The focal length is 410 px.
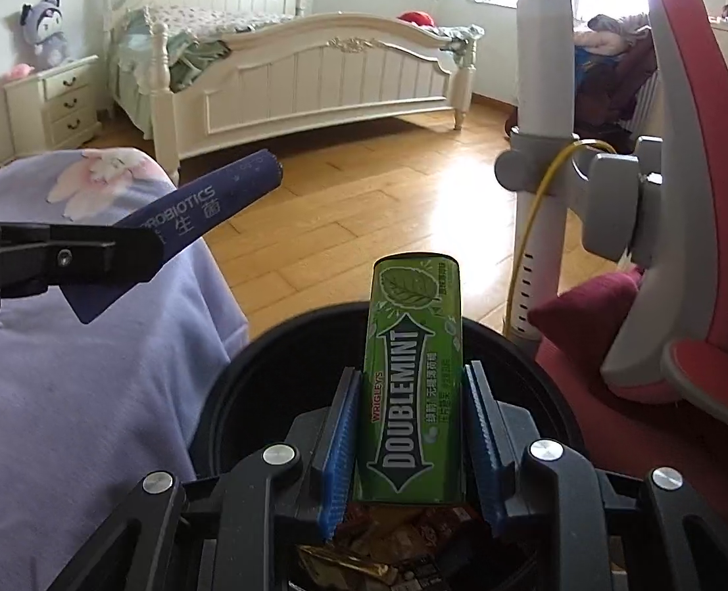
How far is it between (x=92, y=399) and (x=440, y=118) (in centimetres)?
276.5

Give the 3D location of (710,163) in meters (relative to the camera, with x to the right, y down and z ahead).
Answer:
(0.197, -0.075, 0.159)

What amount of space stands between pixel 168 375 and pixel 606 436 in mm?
345

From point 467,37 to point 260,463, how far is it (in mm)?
2530

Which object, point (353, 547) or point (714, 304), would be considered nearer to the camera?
point (714, 304)

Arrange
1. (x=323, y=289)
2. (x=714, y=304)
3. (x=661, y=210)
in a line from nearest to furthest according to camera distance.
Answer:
(x=714, y=304) < (x=661, y=210) < (x=323, y=289)

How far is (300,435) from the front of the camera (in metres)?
0.090

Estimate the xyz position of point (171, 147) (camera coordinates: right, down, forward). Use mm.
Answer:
(-749, -548, 1352)

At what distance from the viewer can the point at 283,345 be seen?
321 millimetres

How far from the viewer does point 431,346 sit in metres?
0.114

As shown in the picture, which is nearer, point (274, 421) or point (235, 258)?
point (274, 421)

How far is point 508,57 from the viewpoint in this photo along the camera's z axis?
2.712 meters

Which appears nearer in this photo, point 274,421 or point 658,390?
point 658,390

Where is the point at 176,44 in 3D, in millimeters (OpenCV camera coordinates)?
(-730, -909, 1176)

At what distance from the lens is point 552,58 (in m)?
0.358

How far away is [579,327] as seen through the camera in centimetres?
36.5

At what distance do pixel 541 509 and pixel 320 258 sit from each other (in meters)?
1.132

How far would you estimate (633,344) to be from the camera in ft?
0.912

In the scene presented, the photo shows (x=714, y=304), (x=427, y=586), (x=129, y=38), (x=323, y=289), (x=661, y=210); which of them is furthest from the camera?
(x=129, y=38)

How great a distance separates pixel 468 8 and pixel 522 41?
3.297 meters

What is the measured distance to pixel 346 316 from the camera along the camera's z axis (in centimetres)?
34.6

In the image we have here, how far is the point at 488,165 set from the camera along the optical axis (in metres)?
1.896

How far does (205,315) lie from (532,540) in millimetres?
232
